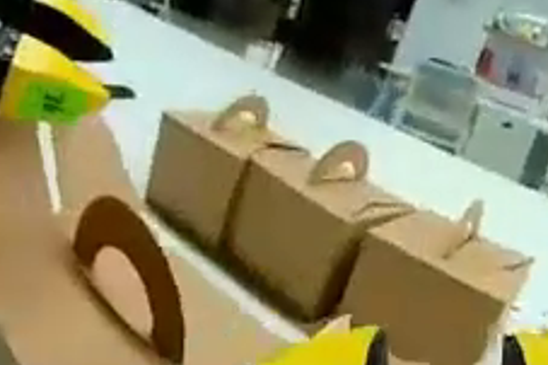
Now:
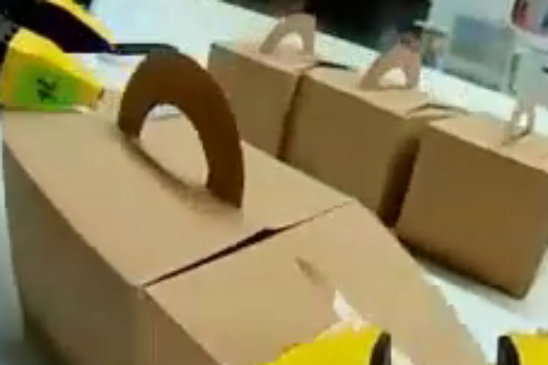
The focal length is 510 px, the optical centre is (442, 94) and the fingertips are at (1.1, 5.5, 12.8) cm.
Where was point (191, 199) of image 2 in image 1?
[138, 345]
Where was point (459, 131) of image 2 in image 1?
[401, 240]
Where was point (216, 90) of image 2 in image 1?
[154, 241]
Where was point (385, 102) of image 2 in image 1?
[330, 202]
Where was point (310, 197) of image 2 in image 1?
[245, 332]
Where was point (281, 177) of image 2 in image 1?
[220, 304]
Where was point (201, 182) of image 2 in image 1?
[147, 333]
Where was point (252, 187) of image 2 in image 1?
[191, 337]
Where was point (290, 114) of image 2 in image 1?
[237, 194]
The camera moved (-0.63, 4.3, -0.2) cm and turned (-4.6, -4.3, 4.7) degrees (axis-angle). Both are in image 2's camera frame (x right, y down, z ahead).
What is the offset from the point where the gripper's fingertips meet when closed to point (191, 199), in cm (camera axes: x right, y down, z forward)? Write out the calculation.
Match in image 1: (138, 345)
Lens distortion: too large to triangulate
Depth ≈ 13.7 cm
Right of the camera ≈ -7.5 cm
Down from the camera ≈ 3.1 cm
Offset = (right, down, depth) − fingertips = (-7.5, 3.1, 13.7) − (1.1, 5.5, 12.8) = (-8.6, -2.4, 0.9) cm
Would the fingertips close on that exact spot? no
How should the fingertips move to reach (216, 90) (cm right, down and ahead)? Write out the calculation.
Match in image 1: (154, 241)
Lens distortion: too large to triangulate
Depth ≈ 13.9 cm
Right of the camera ≈ -6.6 cm
Down from the camera ≈ -0.1 cm
Offset = (right, down, depth) − fingertips = (-6.6, -0.1, 13.9) − (1.1, 5.5, 12.8) = (-7.7, -5.6, 1.1) cm
Would the fingertips close on that exact spot? no
